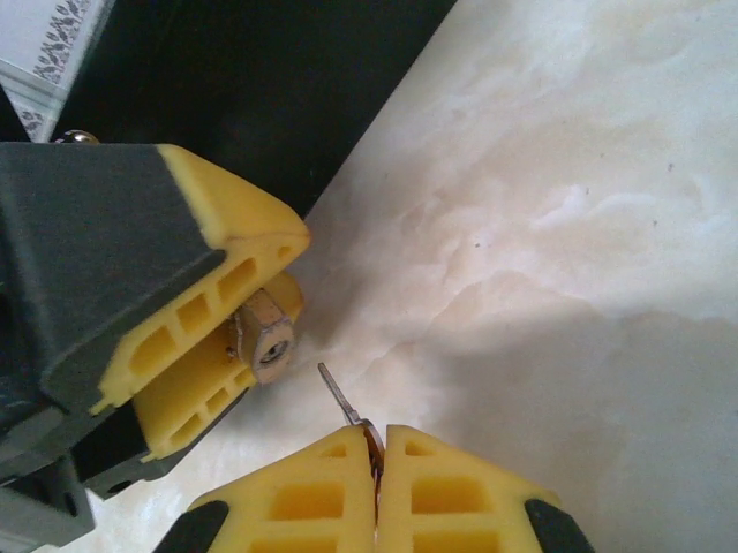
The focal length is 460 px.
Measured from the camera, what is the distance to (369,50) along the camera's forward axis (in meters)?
0.154

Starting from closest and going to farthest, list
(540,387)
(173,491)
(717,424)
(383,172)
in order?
(717,424), (540,387), (383,172), (173,491)

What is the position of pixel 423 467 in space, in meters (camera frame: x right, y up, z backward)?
(0.009, -0.030, -0.073)

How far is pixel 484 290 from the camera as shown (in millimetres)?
110

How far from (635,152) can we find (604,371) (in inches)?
1.78

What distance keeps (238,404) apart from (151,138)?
10.3cm

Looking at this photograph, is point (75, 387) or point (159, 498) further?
point (159, 498)

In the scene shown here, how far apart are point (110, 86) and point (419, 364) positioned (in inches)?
5.05

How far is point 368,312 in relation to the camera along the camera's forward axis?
0.454 ft

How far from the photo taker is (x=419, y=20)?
15.2 centimetres

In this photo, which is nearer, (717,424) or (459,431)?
(717,424)

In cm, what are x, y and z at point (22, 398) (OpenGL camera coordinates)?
(-5.6, -1.9, -7.2)

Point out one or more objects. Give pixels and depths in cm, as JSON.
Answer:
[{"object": "key", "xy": [340, 398], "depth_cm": 13.4}, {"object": "padlock", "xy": [268, 342], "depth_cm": 11.5}, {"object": "painted tin", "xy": [288, 92], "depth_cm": 15.3}]

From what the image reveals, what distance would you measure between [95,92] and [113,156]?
0.206ft

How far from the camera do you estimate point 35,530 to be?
3.88 inches

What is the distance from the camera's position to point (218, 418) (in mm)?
140

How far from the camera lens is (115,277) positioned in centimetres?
8.2

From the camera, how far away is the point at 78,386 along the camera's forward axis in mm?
78
